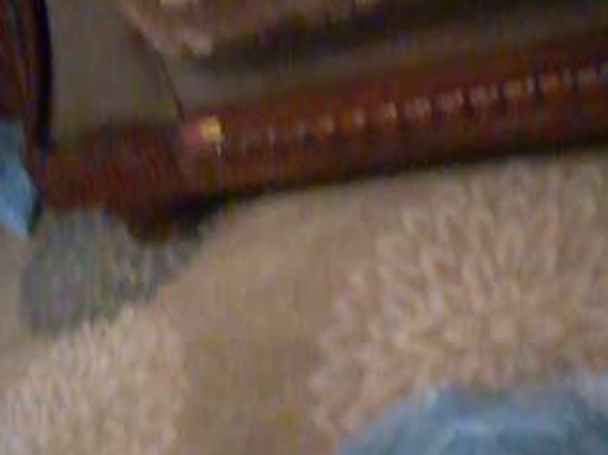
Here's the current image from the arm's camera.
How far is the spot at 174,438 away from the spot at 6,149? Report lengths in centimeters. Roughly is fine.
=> 67 centimetres
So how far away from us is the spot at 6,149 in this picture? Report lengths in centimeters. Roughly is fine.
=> 124 centimetres
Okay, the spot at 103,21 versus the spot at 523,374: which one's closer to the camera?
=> the spot at 523,374
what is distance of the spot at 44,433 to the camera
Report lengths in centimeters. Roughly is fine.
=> 86 centimetres
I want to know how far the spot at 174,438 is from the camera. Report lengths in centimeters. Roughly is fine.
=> 76 centimetres
